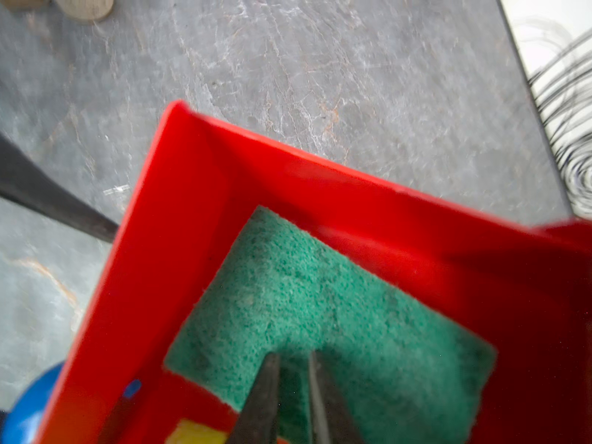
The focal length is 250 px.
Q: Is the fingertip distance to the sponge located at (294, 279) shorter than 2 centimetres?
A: no
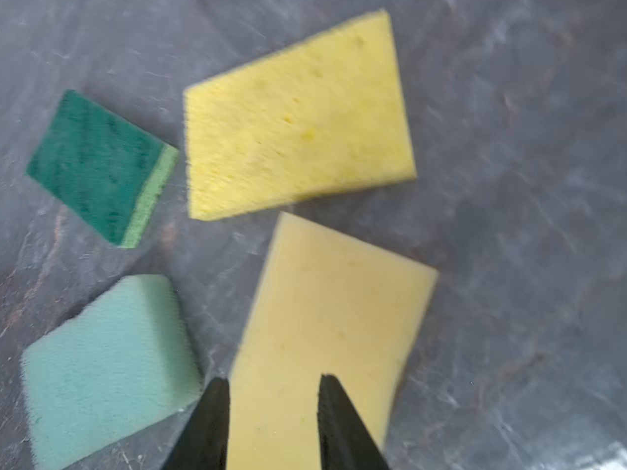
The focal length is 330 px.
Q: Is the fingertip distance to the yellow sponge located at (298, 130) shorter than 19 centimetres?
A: yes
